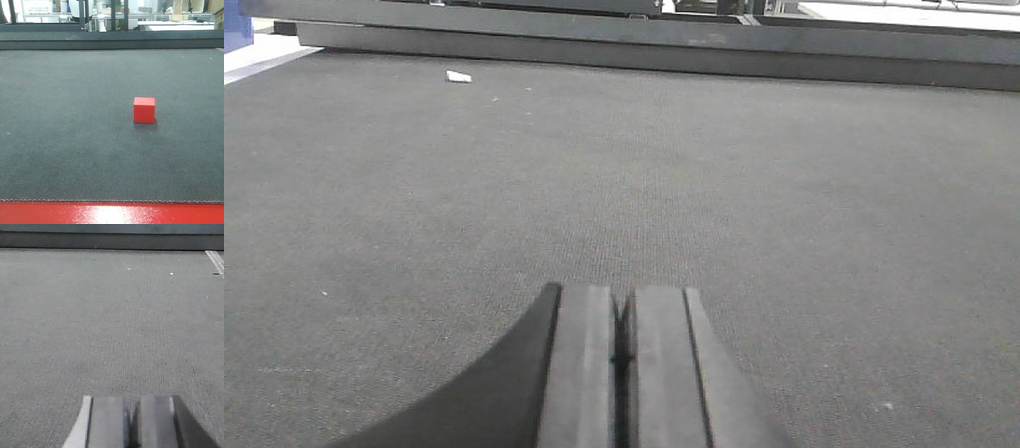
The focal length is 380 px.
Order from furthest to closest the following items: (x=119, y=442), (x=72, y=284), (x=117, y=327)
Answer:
(x=72, y=284) > (x=117, y=327) > (x=119, y=442)

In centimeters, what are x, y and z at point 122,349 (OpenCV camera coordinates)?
(1.3, 1.6, 46.3)

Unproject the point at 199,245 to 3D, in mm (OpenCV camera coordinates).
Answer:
(208, -216, 900)

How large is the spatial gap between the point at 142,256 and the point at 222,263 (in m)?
0.181

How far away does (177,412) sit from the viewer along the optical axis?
105 millimetres

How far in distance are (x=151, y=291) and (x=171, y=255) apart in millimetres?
247

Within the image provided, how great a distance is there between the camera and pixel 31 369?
1.400 feet

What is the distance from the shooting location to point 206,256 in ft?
2.793

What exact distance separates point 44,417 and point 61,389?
0.147 feet

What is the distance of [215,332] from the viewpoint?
0.502 m

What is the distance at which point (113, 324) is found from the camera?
1.746ft

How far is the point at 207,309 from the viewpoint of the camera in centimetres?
57.0

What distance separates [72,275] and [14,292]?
129 mm

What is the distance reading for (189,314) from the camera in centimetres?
55.6

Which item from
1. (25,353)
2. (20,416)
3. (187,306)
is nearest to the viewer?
(20,416)

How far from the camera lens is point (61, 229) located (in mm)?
931

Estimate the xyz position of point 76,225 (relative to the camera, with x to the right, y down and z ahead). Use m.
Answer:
(-0.085, -0.269, 0.923)

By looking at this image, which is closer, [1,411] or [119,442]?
[119,442]

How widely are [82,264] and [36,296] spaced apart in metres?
0.205

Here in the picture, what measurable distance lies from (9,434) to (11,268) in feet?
1.727

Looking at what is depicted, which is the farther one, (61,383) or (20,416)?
(61,383)

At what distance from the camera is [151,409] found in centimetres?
10.8

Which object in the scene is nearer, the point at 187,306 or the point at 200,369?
the point at 200,369
